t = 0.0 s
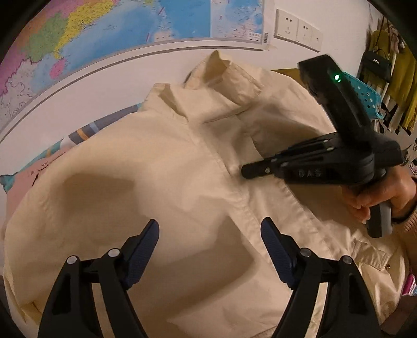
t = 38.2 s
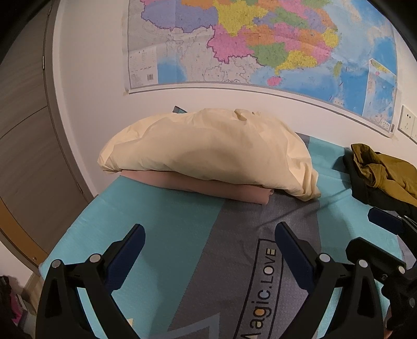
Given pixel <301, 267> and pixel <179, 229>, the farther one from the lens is pixel <179, 229>.
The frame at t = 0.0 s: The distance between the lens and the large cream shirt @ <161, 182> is 147 mm.
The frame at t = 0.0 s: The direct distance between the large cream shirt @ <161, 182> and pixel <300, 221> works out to 146 mm.
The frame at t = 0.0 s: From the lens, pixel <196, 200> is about 153 mm away.
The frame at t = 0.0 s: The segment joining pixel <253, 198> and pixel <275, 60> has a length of 364 mm.
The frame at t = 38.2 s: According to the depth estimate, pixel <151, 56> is 380 mm from the camera.
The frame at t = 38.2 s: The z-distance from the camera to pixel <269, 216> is 221 mm.
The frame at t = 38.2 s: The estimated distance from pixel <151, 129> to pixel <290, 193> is 295 mm.
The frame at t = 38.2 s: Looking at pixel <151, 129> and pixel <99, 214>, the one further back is pixel <151, 129>.
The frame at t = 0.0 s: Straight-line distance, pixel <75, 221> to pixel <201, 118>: 189 mm.
